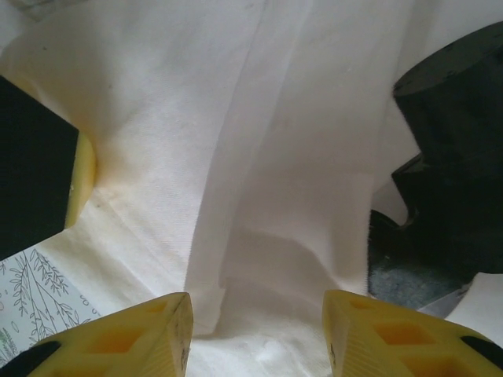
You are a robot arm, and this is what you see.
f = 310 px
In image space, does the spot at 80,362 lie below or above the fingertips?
Below
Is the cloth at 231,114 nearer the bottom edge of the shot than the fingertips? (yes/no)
No
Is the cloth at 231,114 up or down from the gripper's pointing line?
Up
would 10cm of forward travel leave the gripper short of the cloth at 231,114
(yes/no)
No
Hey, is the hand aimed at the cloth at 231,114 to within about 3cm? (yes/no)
No
